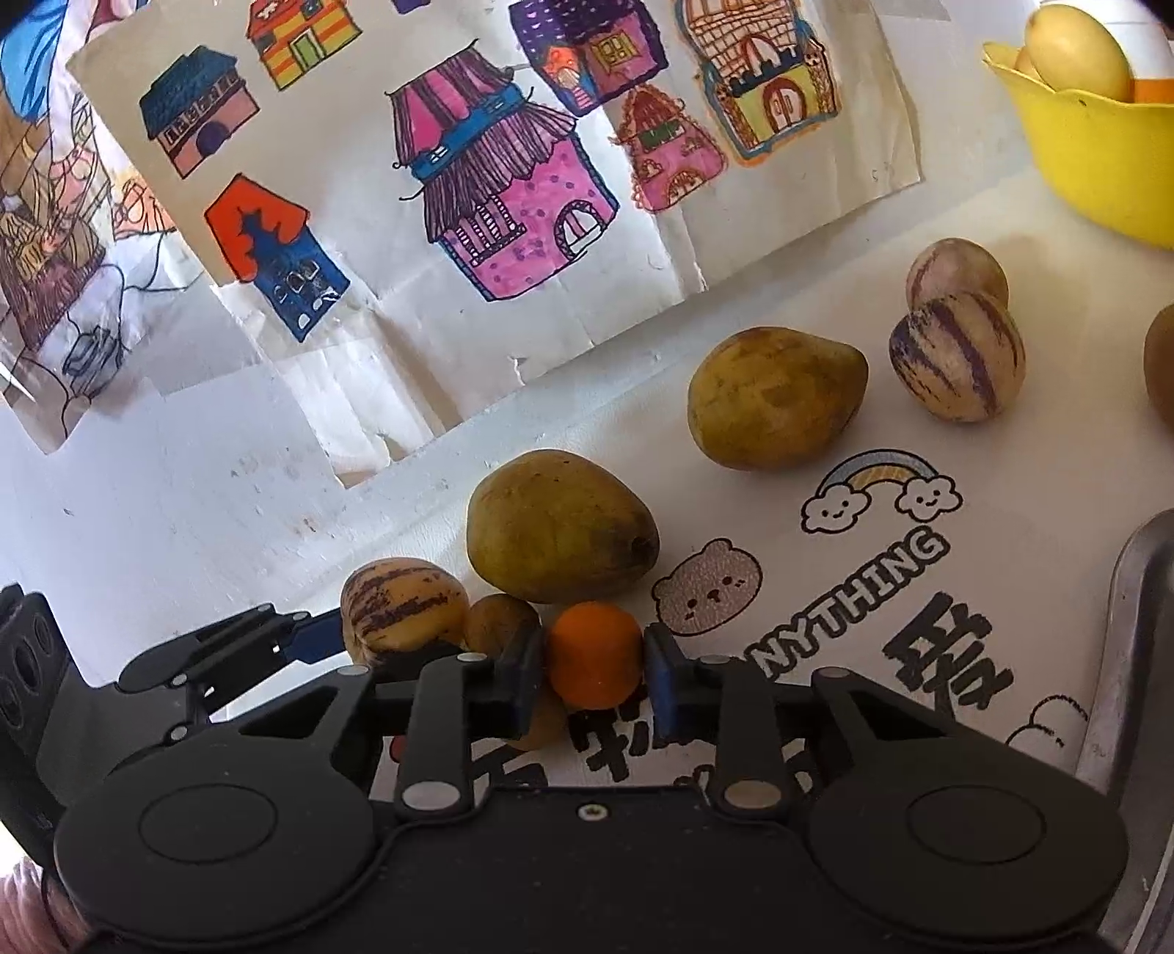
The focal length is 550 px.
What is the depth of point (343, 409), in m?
0.229
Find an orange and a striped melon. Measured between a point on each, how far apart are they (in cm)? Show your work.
Orange: at (593, 643), depth ≈ 13.4 cm
Striped melon: at (955, 352), depth ≈ 14.5 cm
Gap in the image plane ≈ 14.5 cm
Depth gap = 14.5 - 13.4 = 1.1 cm
Straight-line distance = √(gap in the image plane² + depth gap²) = √(14.5² + 1.1²) = 14.5 cm
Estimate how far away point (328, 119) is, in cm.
15.9
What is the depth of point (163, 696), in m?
0.155
